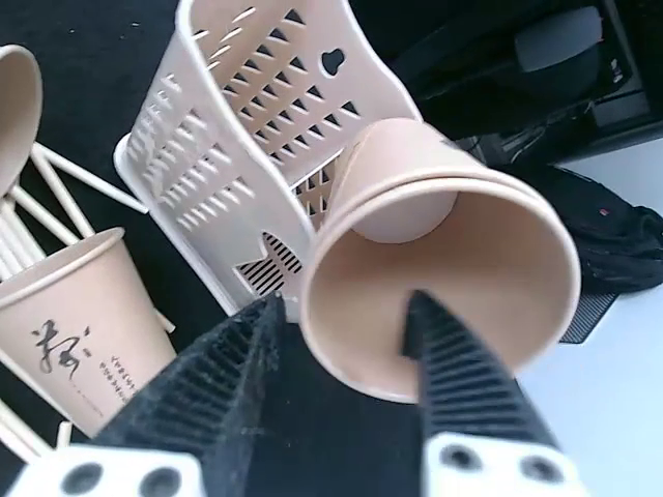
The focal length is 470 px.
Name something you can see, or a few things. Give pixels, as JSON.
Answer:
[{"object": "beige slotted basket", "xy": [239, 136]}, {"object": "paper cup", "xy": [445, 260]}]

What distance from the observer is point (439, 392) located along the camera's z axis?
9.6cm

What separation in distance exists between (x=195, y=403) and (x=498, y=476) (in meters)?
0.057

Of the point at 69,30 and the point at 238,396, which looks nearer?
the point at 238,396

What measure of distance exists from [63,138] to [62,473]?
11.10 inches

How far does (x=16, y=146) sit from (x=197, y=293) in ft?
0.476

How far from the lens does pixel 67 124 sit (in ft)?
1.003

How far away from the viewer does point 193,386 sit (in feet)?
0.319

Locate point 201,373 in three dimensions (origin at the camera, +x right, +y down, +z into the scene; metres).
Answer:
(-0.027, 0.028, 0.101)

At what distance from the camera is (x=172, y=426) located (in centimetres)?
8.8

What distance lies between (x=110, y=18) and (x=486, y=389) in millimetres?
348

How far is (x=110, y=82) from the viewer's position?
12.70 inches

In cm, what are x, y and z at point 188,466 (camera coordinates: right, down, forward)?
(-2.2, 3.6, 7.6)

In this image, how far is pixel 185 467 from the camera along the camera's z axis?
7.6 centimetres

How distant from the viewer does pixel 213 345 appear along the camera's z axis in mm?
108

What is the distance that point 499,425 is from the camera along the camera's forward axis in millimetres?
88

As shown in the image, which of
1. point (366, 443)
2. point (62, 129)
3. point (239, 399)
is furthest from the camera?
point (366, 443)

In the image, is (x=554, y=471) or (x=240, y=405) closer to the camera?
(x=554, y=471)
